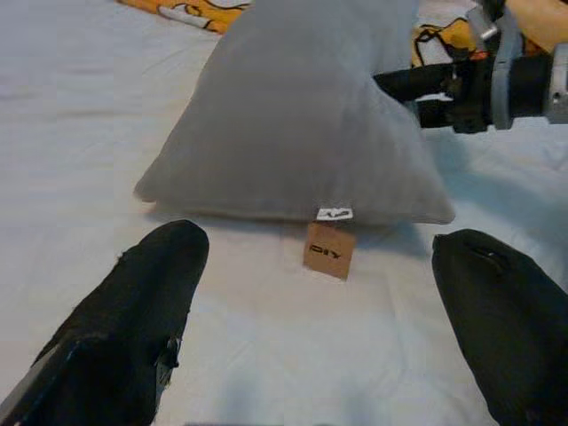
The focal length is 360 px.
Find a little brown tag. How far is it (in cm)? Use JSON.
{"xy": [328, 252], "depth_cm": 32.1}
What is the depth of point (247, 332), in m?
0.284
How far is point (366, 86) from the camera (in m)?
0.269
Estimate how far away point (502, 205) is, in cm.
37.4
